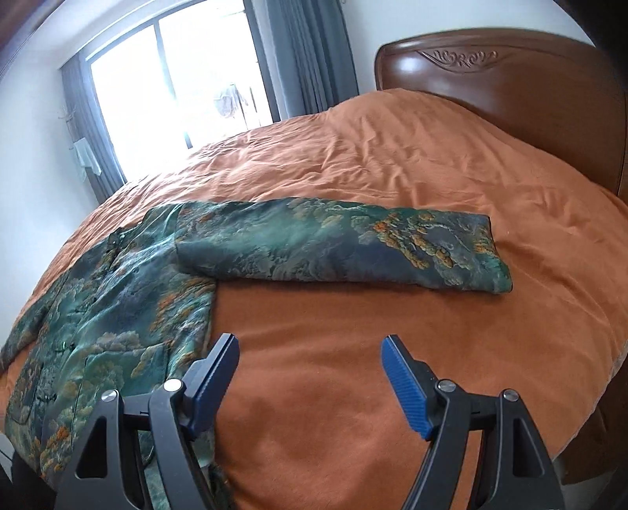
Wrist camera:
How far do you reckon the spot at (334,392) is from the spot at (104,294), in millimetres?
369 mm.
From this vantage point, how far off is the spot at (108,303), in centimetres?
27 cm.
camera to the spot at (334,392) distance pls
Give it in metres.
0.17 m.
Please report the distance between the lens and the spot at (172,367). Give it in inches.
7 in.
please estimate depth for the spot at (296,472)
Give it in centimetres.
13 cm.
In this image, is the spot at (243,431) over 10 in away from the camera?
No.
